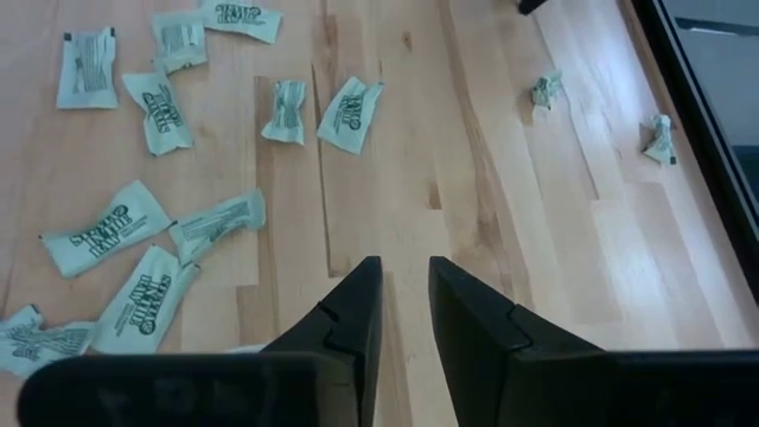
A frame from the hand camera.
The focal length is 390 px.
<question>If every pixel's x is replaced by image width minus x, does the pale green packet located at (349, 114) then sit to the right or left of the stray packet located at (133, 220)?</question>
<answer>left</answer>
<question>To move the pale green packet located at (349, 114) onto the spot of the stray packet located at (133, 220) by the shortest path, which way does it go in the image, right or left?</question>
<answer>left</answer>
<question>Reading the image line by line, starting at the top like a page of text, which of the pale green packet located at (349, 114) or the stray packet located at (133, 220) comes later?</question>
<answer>the stray packet</answer>
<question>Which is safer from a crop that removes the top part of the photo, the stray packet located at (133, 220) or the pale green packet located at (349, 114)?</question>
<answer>the stray packet</answer>
